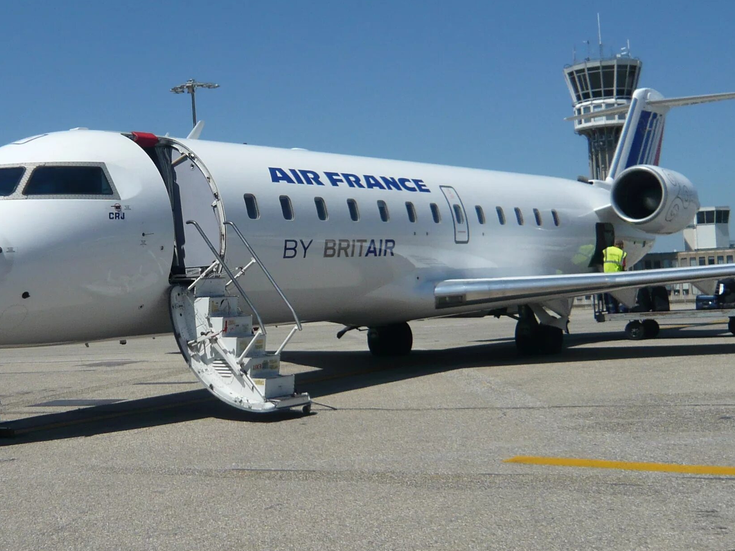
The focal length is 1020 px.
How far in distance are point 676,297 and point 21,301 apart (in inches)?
2233

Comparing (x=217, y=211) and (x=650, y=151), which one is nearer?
(x=217, y=211)

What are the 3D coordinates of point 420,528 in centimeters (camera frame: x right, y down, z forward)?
(30, 146, 598)

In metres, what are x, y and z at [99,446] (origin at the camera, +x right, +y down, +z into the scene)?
(-2.58, 1.65, 9.61)

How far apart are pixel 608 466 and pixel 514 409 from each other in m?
3.47

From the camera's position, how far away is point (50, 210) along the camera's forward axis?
10682 mm

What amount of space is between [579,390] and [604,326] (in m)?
19.1

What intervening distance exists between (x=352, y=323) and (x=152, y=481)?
9300 millimetres

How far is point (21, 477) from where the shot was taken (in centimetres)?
799

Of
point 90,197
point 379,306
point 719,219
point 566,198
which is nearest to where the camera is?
point 90,197

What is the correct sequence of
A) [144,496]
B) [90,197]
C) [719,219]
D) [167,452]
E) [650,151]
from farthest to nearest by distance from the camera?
[719,219], [650,151], [90,197], [167,452], [144,496]

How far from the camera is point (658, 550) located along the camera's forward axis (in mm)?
5399

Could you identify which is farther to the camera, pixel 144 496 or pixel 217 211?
pixel 217 211

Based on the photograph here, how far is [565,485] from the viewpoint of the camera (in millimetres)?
7046

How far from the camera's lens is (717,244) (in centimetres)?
7450

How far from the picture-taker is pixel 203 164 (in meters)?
12.8

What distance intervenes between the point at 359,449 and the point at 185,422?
3.07m

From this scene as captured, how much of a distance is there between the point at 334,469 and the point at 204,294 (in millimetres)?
4841

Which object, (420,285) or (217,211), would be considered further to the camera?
(420,285)

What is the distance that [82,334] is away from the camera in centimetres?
1128

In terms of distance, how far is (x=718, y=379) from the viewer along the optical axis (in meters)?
13.3

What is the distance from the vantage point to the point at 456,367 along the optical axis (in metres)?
17.1

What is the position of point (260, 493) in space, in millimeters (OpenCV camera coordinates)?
(-743, 1521, 7073)
